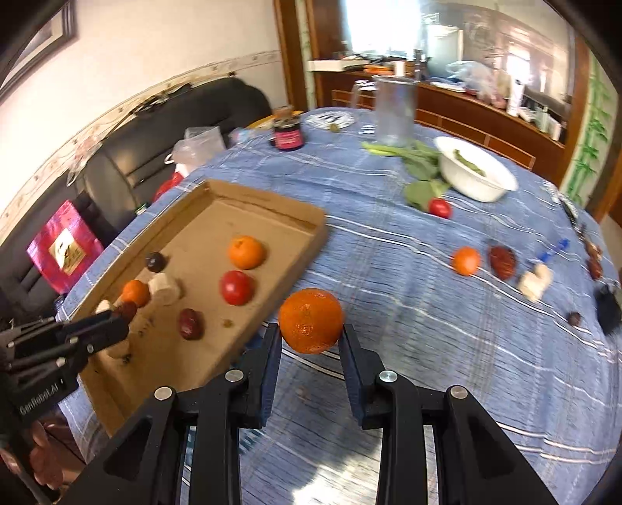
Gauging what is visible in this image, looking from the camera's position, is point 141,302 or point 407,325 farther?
point 141,302

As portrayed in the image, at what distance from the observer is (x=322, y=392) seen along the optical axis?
169 millimetres

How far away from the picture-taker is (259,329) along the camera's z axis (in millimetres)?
208

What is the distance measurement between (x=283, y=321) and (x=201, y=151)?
0.81 m

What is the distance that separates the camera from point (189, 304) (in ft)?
0.75

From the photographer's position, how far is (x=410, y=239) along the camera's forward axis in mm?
256

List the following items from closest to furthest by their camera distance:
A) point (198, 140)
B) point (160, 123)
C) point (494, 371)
point (494, 371) < point (198, 140) < point (160, 123)

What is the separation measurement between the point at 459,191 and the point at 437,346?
25.1 centimetres

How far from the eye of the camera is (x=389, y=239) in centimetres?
25.9

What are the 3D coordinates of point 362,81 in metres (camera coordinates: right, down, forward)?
(0.097, -0.328, 0.317)

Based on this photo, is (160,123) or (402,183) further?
(160,123)

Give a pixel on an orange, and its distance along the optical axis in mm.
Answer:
[311, 321], 106 mm

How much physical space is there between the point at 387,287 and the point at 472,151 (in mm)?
327

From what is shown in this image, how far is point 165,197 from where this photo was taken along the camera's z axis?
0.36 m

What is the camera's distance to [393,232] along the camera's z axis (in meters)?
0.27

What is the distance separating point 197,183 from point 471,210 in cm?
44.7

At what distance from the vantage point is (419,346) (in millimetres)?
183

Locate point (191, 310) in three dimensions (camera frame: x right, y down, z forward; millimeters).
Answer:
(-111, 41, 207)
